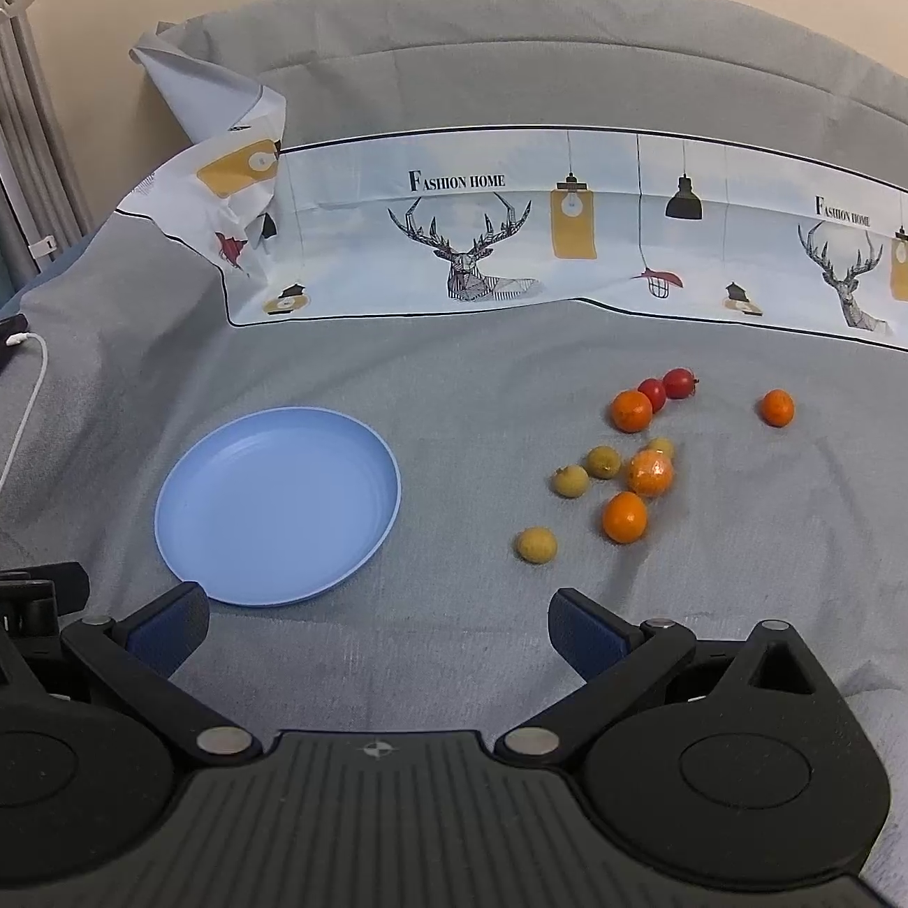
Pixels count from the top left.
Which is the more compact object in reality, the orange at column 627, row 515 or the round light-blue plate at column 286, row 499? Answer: The orange.
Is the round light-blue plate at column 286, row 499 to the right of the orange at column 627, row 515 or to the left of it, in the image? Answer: Left.
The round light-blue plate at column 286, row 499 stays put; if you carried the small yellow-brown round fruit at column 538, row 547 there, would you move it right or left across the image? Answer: Left.
